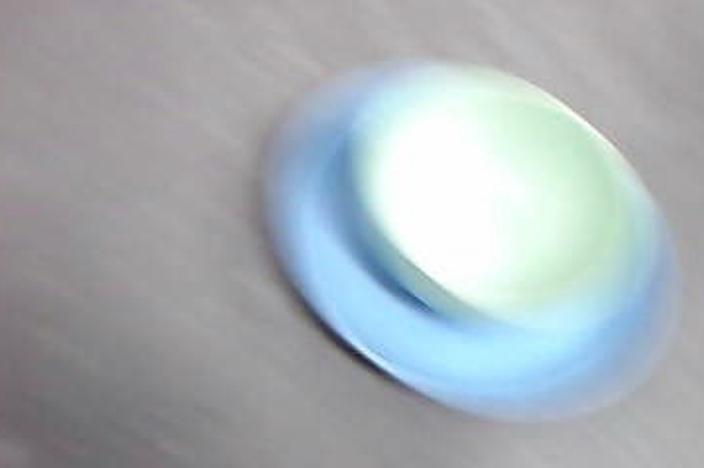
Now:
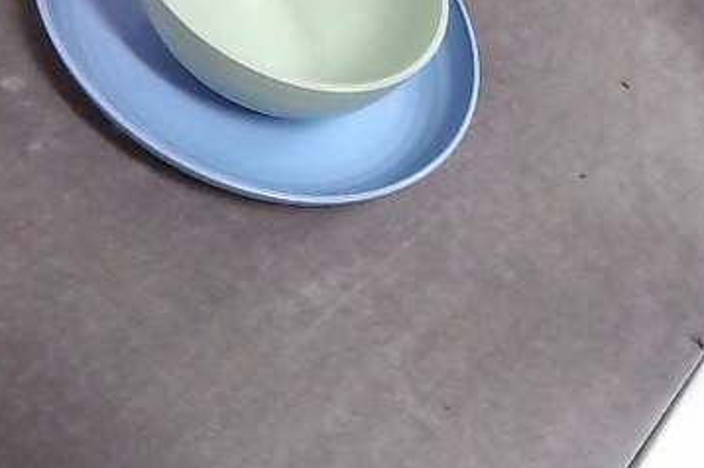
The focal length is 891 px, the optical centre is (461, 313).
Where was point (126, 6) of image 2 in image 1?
[346, 209]
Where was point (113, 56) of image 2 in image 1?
[330, 254]
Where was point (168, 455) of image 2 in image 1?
out of view
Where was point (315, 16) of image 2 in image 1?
[509, 219]
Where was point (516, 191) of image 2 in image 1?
[686, 399]
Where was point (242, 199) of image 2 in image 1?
[426, 392]
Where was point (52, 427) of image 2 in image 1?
out of view
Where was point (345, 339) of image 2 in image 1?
out of view
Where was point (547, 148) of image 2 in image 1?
out of view
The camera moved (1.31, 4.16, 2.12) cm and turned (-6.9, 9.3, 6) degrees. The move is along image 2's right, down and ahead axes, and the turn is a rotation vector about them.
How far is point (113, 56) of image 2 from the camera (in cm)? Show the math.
In image 1: (330, 254)
Lens distortion: small
Without the rotation = (330, 254) rotated by (6.9, -9.3, -6) degrees = (163, 163)
Parallax in y = 163 - 56 = 107 px
Pixels from centre = 163 - 313 = -150 px
Depth = (focal length · move down - pixels from centre · move ahead) / parallax = (891 · 4.16 - (-150) · 2.12) / 107 = (3706.56 - (-318)) / 107 = 4024.56 / 107 = 37.6 cm
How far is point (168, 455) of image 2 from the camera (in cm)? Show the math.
In image 1: out of view, so can't triangulate
Estimated depth ≈ 32.8 cm
